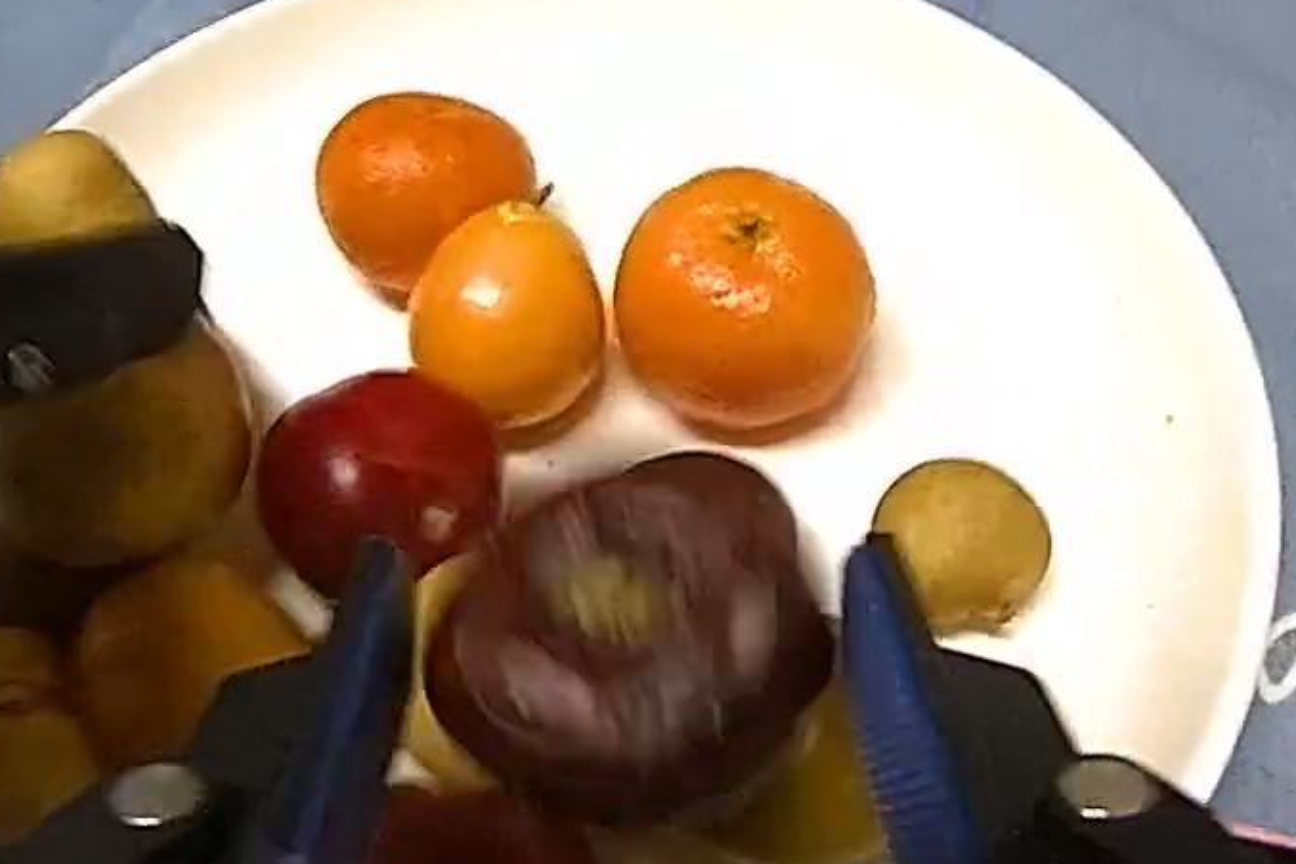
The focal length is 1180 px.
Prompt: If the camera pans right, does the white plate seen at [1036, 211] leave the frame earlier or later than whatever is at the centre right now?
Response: Later.

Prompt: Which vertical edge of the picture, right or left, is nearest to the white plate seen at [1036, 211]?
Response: Right.

